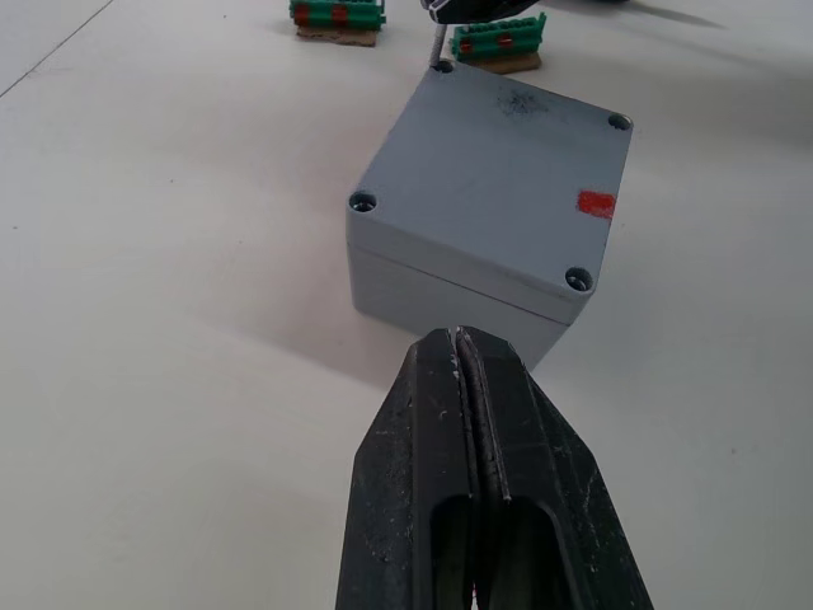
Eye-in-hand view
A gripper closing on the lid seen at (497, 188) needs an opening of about 0.068 meters.
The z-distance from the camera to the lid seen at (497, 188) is 0.140 meters.
